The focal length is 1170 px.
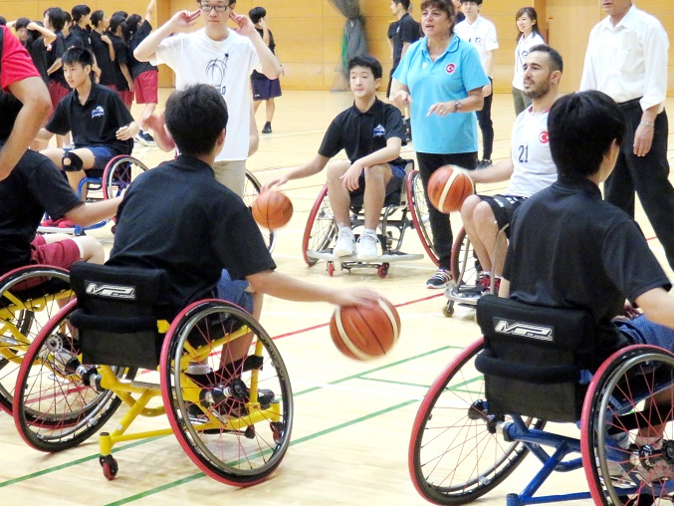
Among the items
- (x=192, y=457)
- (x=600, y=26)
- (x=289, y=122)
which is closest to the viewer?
(x=192, y=457)

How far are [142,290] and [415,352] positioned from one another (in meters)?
1.75

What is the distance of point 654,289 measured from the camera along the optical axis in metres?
2.53

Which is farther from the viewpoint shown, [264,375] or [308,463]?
[264,375]

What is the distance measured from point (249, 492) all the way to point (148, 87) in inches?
392

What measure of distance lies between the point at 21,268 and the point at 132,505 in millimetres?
1034

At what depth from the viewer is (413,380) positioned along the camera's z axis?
4.22m

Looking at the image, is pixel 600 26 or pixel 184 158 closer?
pixel 184 158

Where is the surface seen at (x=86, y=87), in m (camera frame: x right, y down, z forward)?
(-1.58, -1.04, 7.38)

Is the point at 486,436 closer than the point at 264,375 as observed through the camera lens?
Yes

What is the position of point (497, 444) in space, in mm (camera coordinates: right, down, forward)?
(473, 566, 3442)

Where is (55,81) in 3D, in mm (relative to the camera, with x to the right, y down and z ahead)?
(-2813, -1716, 11742)

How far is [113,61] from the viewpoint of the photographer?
518 inches

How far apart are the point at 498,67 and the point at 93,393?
1640 centimetres

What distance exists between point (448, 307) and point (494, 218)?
595 millimetres

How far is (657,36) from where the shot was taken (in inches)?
216

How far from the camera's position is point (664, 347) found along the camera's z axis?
2860mm

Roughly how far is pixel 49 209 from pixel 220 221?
0.91 m

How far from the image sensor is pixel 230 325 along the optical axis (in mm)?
3253

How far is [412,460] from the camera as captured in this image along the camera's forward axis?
2.88 m

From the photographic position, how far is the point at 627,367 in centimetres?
256

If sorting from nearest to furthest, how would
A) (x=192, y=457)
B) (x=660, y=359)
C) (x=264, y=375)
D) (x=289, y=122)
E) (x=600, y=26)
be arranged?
1. (x=660, y=359)
2. (x=192, y=457)
3. (x=264, y=375)
4. (x=600, y=26)
5. (x=289, y=122)

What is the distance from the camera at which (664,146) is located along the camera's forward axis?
18.1ft
